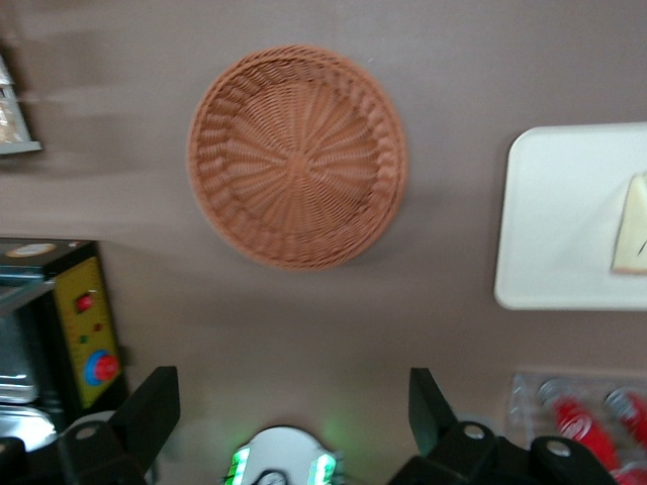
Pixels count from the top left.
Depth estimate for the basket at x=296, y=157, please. 55.5cm
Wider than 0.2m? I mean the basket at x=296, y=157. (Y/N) Y
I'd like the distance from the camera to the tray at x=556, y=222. 55.9cm
